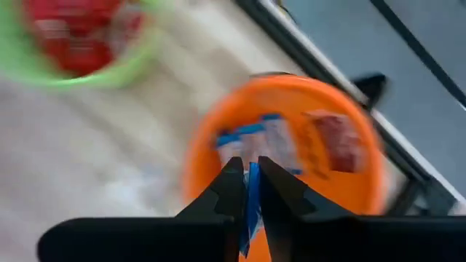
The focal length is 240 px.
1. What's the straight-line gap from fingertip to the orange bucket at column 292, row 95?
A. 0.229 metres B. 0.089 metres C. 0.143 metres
C
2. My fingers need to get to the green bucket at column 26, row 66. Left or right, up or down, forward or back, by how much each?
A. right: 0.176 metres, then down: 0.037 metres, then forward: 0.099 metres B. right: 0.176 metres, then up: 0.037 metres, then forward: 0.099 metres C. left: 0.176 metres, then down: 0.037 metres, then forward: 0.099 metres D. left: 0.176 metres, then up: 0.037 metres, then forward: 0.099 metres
D
